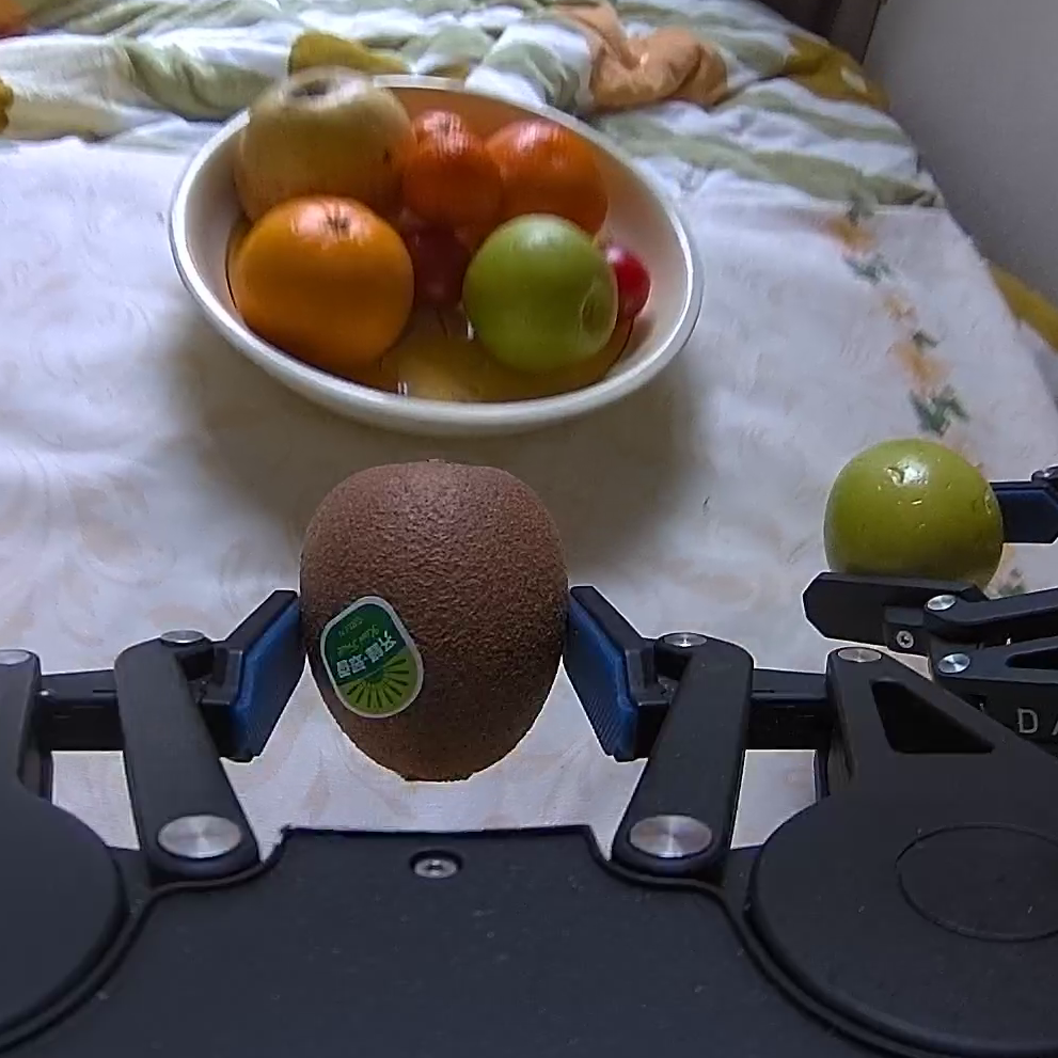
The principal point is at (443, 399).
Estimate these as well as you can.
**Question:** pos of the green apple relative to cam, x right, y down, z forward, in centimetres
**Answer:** [3.2, -4.2, 24.6]

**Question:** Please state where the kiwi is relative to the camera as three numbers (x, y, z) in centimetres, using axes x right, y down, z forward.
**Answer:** [0.0, 3.0, 12.2]

